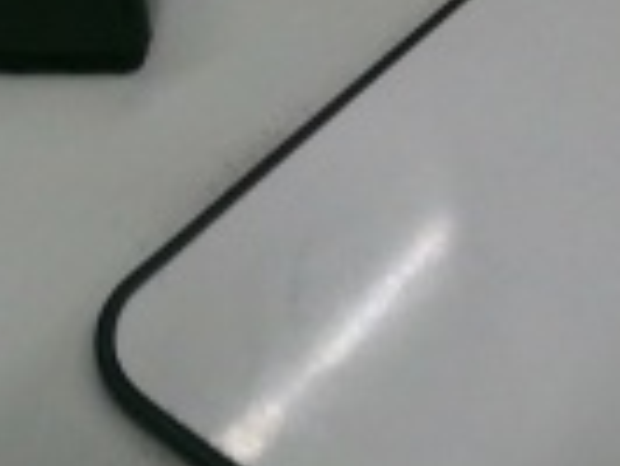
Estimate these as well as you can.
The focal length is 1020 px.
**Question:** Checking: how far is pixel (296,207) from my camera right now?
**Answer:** Depth: 20.4 cm.

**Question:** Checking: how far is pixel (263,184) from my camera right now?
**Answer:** Depth: 20.8 cm.

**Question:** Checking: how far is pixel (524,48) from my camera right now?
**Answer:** Depth: 23.8 cm.

